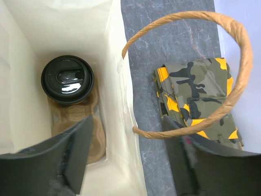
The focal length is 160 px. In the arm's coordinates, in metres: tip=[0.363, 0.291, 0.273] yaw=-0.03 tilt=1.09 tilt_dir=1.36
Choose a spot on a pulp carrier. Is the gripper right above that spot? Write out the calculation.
Pulp carrier: pixel (97, 141)
Where the gripper would land: (125, 121)
Gap right in the picture ≈ 0.002 m
Gap up in the picture ≈ -0.032 m
Picture right, in the arm's axes = (cos(yaw), sin(yaw)) = (cos(-0.03), sin(-0.03)) = (1.000, -0.030)
Picture up, in the arm's axes = (-sin(yaw), cos(yaw)) = (0.030, 1.000)
Move = gap right * picture right + gap up * picture up = 0.002 * (1.000, -0.030) + (-0.032) * (0.030, 1.000) = (0.001, -0.032) m
New position = tip + move = (0.363, 0.291) + (0.001, -0.032) = (0.364, 0.259) m
Distance to move = sqrt(0.001^2 + (-0.032)^2) = 0.032 m
Lined up (within 0.02 m)? 0.032 >= 0.02, so no
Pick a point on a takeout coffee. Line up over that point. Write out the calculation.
Takeout coffee: pixel (67, 79)
Where the gripper would land: (125, 121)
Gap right in the picture ≈ -0.063 m
Gap up in the picture ≈ 0.075 m
Picture right, in the arm's axes = (cos(yaw), sin(yaw)) = (cos(-0.03), sin(-0.03)) = (1.000, -0.030)
Picture up, in the arm's axes = (-sin(yaw), cos(yaw)) = (0.030, 1.000)
Move = gap right * picture right + gap up * picture up = -0.063 * (1.000, -0.030) + 0.075 * (0.030, 1.000) = (-0.061, 0.077) m
New position = tip + move = (0.363, 0.291) + (-0.061, 0.077) = (0.302, 0.368) m
Distance to move = sqrt((-0.061)^2 + 0.077^2) = 0.098 m
Already lined up (within 0.02 m)? 0.098 >= 0.02, so no
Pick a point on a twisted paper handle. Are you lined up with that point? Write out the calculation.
Twisted paper handle: pixel (246, 61)
Where the gripper would land: (125, 121)
Gap right in the picture ≈ 0.025 m
Gap up in the picture ≈ 0.021 m
Picture right, in the arm's axes = (cos(yaw), sin(yaw)) = (cos(-0.03), sin(-0.03)) = (1.000, -0.030)
Picture up, in the arm's axes = (-sin(yaw), cos(yaw)) = (0.030, 1.000)
Move = gap right * picture right + gap up * picture up = 0.025 * (1.000, -0.030) + 0.021 * (0.030, 1.000) = (0.026, 0.020) m
New position = tip + move = (0.363, 0.291) + (0.026, 0.020) = (0.389, 0.311) m
Distance to move = sqrt(0.026^2 + 0.020^2) = 0.033 m
Lined up (within 0.02 m)? 0.033 >= 0.02, so no
